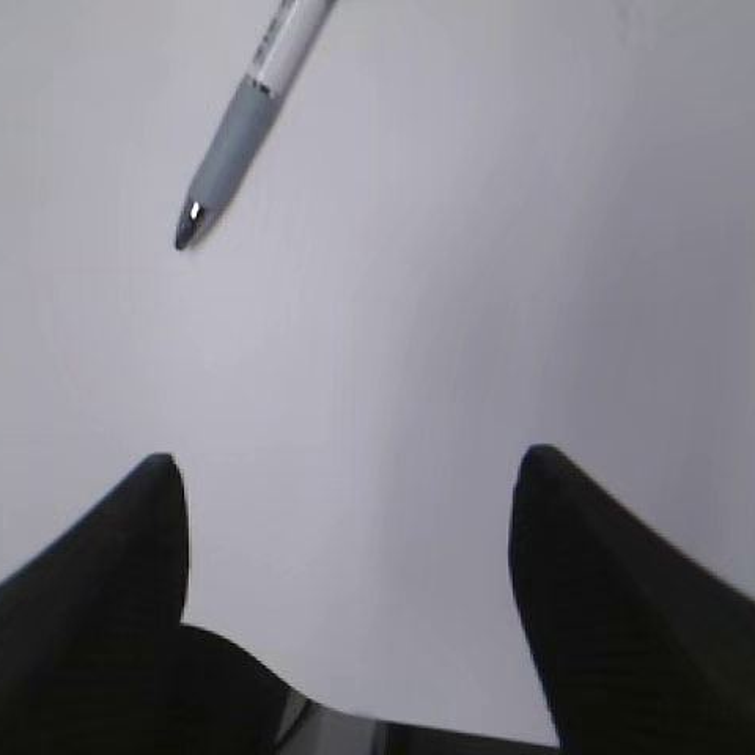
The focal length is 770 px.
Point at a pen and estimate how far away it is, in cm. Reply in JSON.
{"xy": [252, 110], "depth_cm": 22.4}
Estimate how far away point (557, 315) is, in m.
0.236
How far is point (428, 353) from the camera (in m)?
0.241
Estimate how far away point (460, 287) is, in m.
0.237
